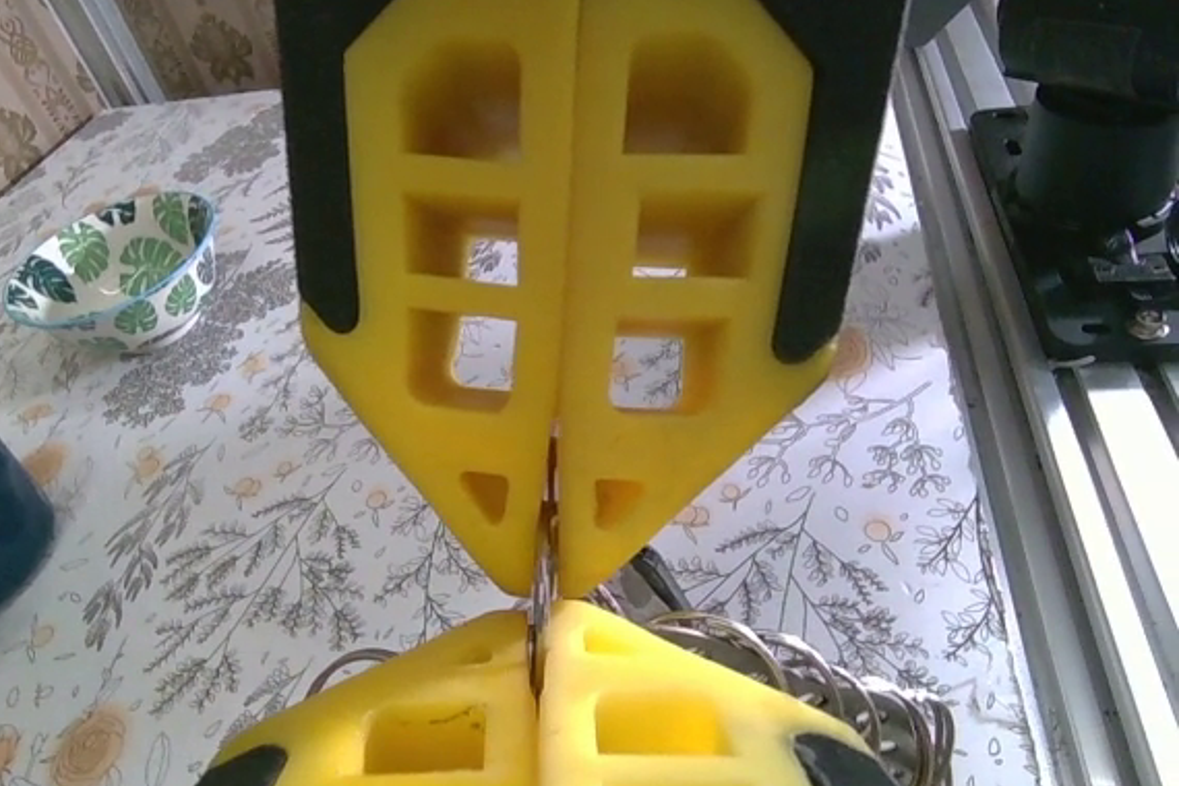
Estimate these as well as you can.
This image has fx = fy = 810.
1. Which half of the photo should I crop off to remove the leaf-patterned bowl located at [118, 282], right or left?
left
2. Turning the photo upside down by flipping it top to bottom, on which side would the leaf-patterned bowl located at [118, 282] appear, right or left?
left
